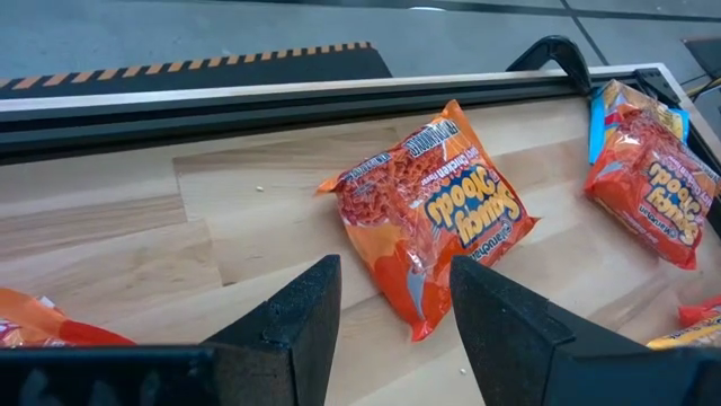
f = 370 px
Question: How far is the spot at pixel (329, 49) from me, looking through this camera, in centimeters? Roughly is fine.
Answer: The depth is 149 cm.

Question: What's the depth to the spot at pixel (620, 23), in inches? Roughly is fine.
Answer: 108 in from the camera.

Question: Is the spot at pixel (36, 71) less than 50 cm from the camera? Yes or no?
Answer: no

